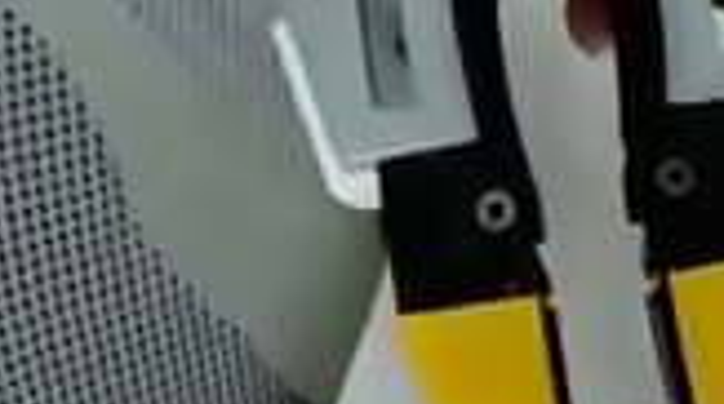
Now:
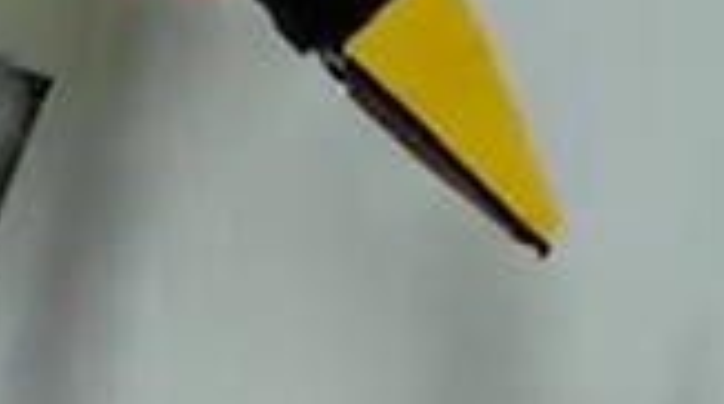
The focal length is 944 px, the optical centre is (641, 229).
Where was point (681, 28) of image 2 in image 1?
out of view
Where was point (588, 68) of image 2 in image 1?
out of view
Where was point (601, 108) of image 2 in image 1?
out of view
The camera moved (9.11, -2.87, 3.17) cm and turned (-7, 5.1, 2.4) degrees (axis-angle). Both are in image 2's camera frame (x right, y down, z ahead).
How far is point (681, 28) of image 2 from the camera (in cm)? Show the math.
Match in image 1: out of view, so can't triangulate
Depth ≈ 25.5 cm
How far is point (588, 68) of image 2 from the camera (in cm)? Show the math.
Match in image 1: out of view, so can't triangulate
Depth ≈ 24.9 cm
